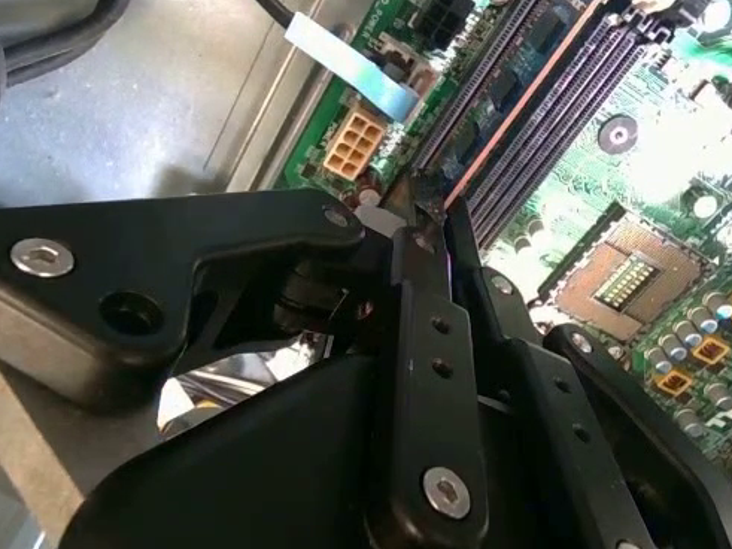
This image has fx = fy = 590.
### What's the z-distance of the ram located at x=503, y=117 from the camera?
6.3in

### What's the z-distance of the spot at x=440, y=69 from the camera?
6.2in

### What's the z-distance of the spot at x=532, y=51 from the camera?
6.0in

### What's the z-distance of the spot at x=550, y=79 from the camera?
6.1in

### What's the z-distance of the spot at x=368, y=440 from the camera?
3.0in

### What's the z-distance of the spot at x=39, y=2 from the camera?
6.7in

